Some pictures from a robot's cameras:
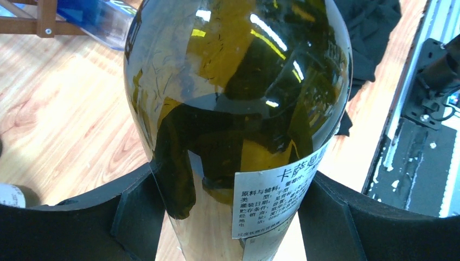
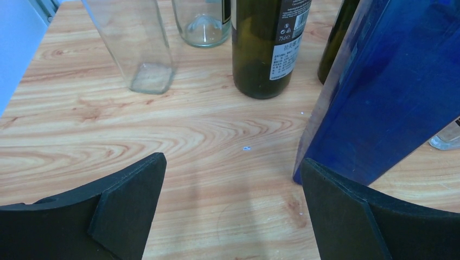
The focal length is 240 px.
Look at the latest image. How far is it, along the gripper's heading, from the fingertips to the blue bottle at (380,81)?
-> 1.2 cm
